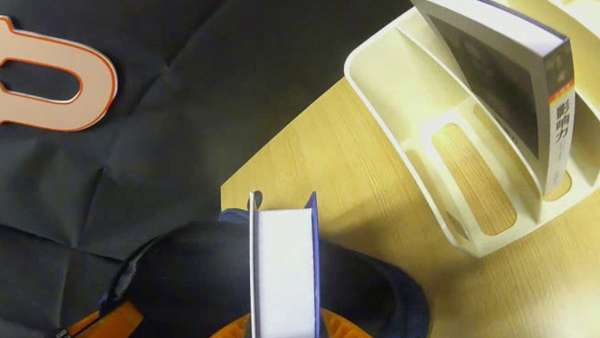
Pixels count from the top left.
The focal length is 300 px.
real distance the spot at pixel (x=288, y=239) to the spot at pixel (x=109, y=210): 67.7 cm
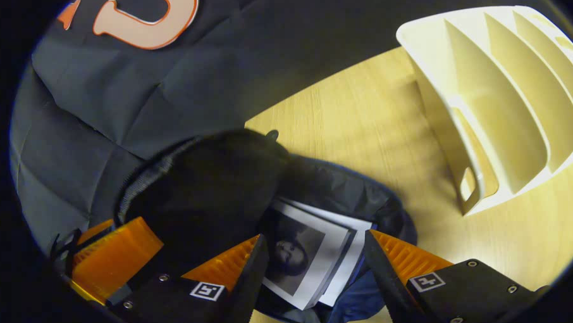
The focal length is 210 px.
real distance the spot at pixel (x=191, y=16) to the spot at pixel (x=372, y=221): 53.3 cm
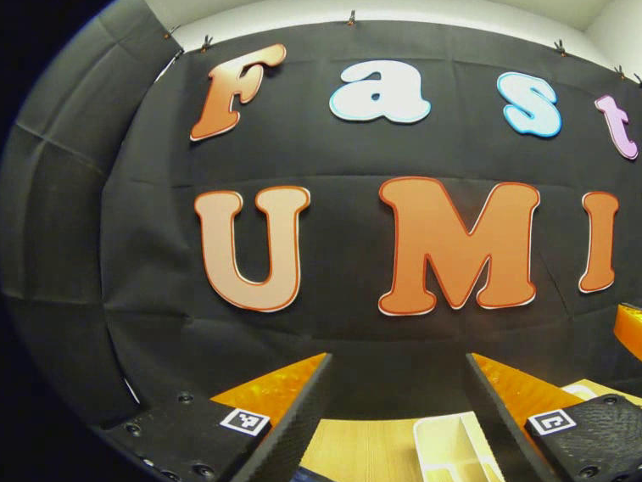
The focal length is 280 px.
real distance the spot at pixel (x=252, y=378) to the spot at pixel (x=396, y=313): 44.2 cm
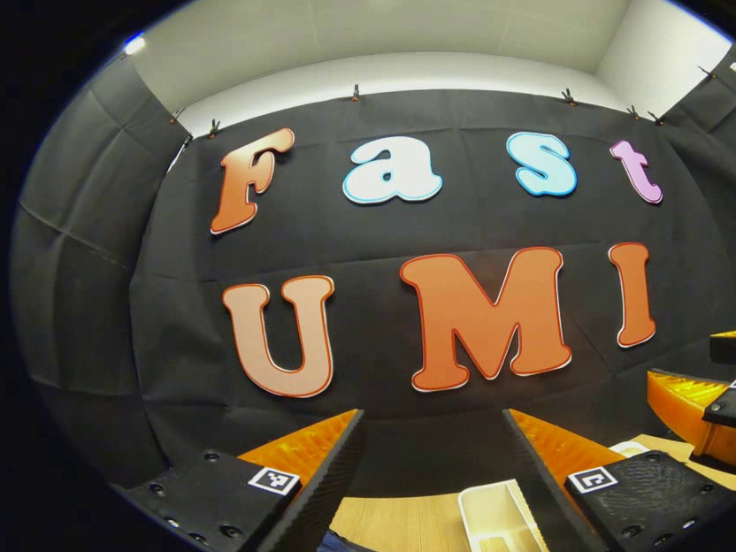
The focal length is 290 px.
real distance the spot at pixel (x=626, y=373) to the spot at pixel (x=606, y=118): 97.8 cm
